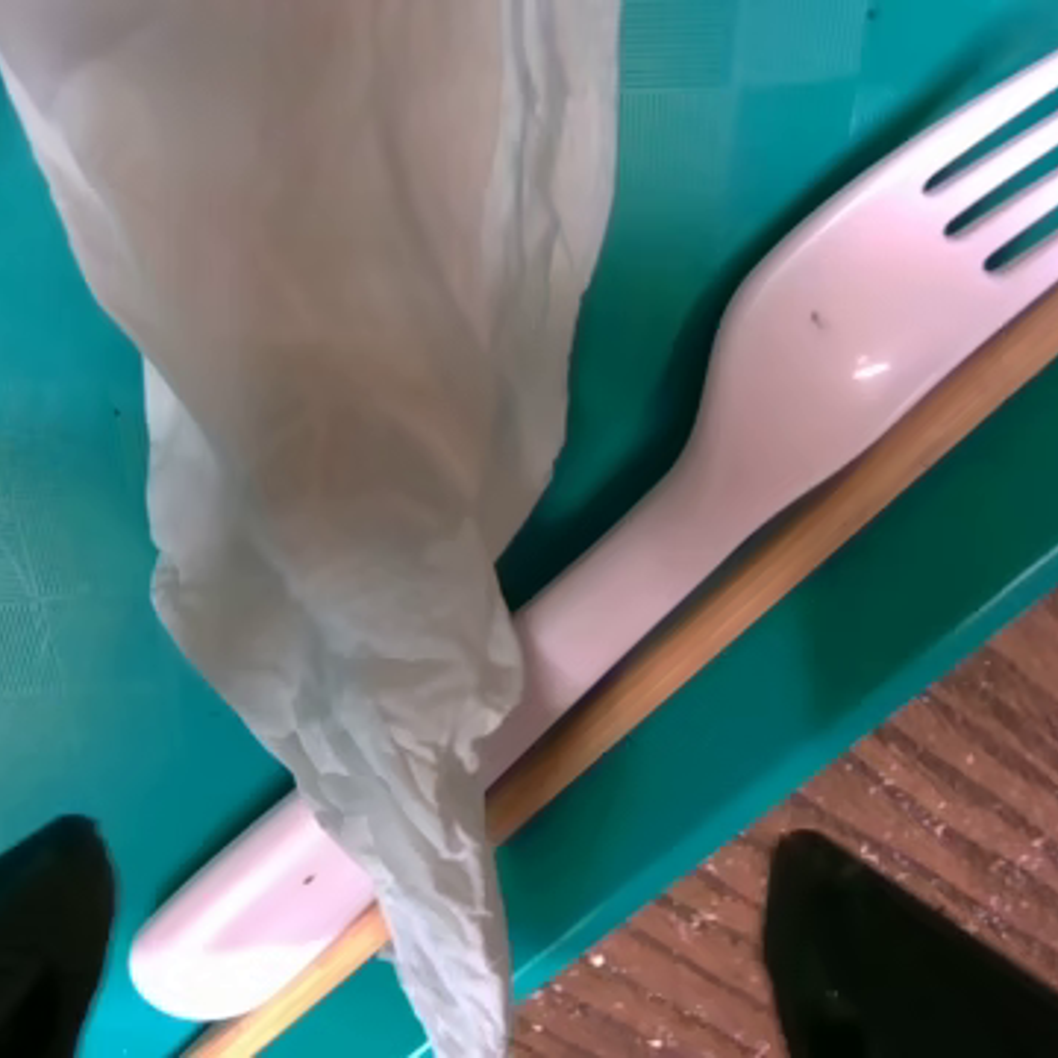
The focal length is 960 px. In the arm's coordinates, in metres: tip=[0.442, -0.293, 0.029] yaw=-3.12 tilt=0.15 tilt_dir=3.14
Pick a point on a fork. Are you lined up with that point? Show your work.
Fork: pixel (880, 295)
Spot straight below the gripper: (432, 868)
Offset right in the picture ≈ 0.048 m
Offset up in the picture ≈ 0.051 m
Picture right, in the arm's axes = (cos(yaw), sin(yaw)) = (cos(-3.12), sin(-3.12)) = (-1.000, -0.022)
Picture up, in the arm's axes = (-sin(yaw), cos(yaw)) = (0.022, -1.000)
Move = offset right × picture right + offset up × picture up = 0.048 × (-1.000, -0.022) + 0.051 × (0.022, -1.000) = (-0.047, -0.052) m
Target = tip + move = (0.442, -0.293) + (-0.047, -0.052) = (0.395, -0.345) m
Distance to move = √((-0.047)² + (-0.052)²) = 0.070 m
Lined up (within 0.02 m)? 0.070 ≥ 0.02, so no
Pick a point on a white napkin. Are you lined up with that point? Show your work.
White napkin: pixel (330, 160)
Spot straight below the gripper: (432, 868)
Offset right in the picture ≈ -0.007 m
Offset up in the picture ≈ 0.065 m
Picture right, in the arm's axes = (cos(yaw), sin(yaw)) = (cos(-3.12), sin(-3.12)) = (-1.000, -0.022)
Picture up, in the arm's axes = (-sin(yaw), cos(yaw)) = (0.022, -1.000)
Move = offset right × picture right + offset up × picture up = -0.007 × (-1.000, -0.022) + 0.065 × (0.022, -1.000) = (0.008, -0.065) m
Target = tip + move = (0.442, -0.293) + (0.008, -0.065) = (0.450, -0.358) m
Distance to move = √(0.008² + (-0.065)²) = 0.065 m
Lined up (within 0.02 m)? 0.065 ≥ 0.02, so no
